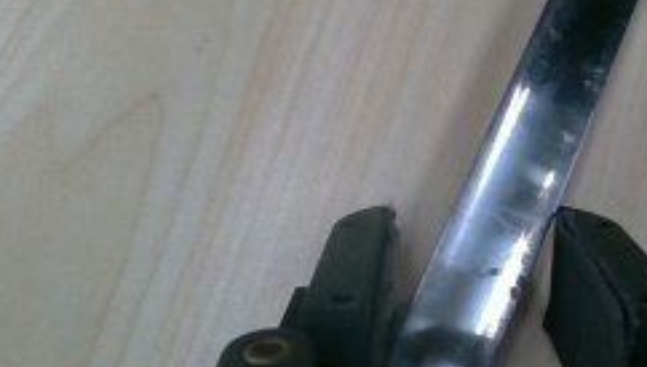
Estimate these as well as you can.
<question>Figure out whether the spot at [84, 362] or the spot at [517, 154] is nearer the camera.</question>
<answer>the spot at [517, 154]</answer>
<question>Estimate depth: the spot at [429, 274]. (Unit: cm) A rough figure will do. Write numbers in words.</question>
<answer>nine centimetres</answer>
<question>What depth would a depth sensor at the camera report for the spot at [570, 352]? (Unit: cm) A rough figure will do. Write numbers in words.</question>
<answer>eight centimetres</answer>
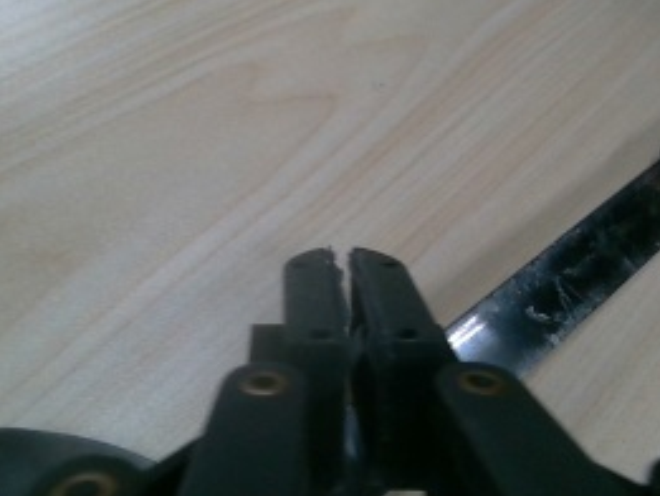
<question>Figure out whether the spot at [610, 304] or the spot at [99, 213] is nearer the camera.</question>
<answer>the spot at [99, 213]</answer>
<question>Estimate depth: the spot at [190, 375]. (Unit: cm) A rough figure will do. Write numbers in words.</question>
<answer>eleven centimetres</answer>
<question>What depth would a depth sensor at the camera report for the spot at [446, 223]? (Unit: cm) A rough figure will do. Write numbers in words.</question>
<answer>fourteen centimetres</answer>
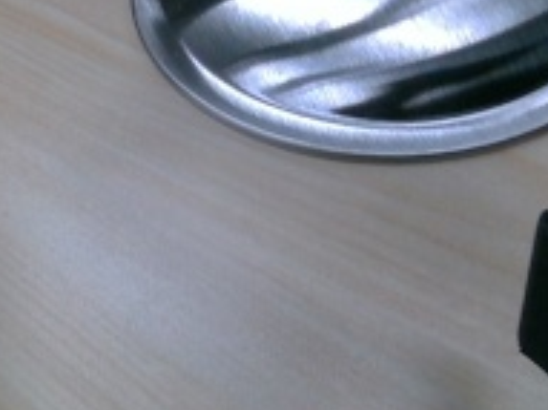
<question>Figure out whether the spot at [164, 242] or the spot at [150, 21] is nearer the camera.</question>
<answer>the spot at [164, 242]</answer>
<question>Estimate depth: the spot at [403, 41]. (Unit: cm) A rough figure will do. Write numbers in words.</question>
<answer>seventeen centimetres</answer>
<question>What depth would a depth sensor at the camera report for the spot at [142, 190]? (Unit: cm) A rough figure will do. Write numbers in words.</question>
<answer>fifteen centimetres</answer>
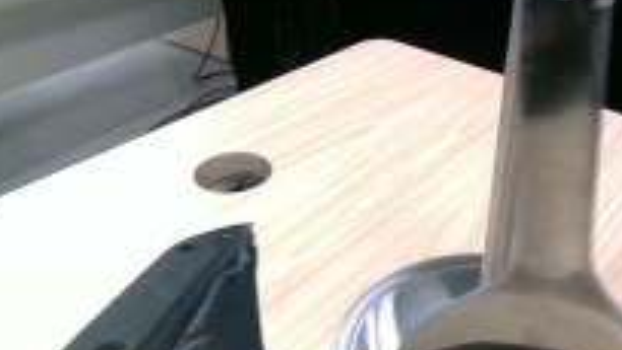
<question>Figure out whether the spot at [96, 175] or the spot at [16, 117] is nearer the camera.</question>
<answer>the spot at [96, 175]</answer>
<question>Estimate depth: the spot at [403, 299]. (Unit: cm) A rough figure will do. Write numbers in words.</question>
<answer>thirty-three centimetres</answer>
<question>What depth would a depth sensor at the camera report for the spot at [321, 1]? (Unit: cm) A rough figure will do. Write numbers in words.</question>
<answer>one hundred forty-one centimetres</answer>
